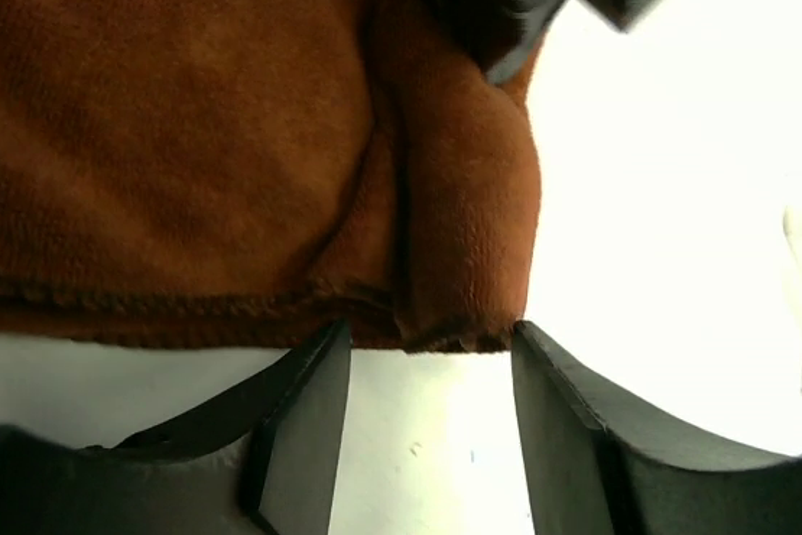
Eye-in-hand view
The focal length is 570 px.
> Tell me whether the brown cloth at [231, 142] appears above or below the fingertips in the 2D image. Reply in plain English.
The brown cloth at [231, 142] appears above the fingertips in the 2D image.
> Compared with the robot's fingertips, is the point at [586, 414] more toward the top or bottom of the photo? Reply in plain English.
The point at [586, 414] is closer to the bottom edge than the robot's fingertips.
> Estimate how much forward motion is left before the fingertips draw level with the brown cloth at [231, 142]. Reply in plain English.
Looks like 2.2 centimeters.
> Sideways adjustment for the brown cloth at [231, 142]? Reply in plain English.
Roughly 4.5 centimeters to the left.
